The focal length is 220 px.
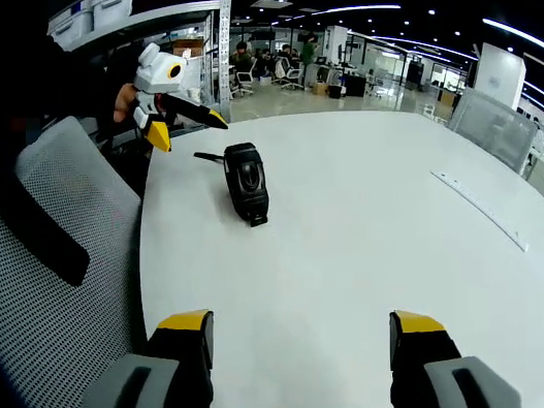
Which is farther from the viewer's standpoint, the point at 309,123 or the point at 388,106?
the point at 388,106

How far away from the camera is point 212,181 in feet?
1.23

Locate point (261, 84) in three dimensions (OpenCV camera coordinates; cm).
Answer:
(-31.3, -292.4, 479.4)

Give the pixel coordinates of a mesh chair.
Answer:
(58,333)

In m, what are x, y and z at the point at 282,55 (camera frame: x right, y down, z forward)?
(0.164, -3.858, 4.738)

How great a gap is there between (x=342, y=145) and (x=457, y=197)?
0.30 m

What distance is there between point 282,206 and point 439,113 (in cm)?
552.3

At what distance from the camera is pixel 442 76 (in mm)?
3822

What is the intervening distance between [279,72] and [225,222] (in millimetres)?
5353

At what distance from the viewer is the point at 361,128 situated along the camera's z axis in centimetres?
60.3

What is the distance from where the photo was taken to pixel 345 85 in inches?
163.97

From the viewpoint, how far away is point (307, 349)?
16.4 cm

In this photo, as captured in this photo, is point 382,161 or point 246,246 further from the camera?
point 382,161

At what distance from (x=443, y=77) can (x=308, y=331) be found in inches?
267.04

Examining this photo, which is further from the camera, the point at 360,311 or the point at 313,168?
the point at 313,168

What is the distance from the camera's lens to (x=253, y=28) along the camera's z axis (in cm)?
466.0

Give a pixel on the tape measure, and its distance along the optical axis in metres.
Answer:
(247, 181), 0.273 metres

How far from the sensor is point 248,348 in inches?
6.56

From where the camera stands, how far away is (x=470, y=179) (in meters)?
0.40
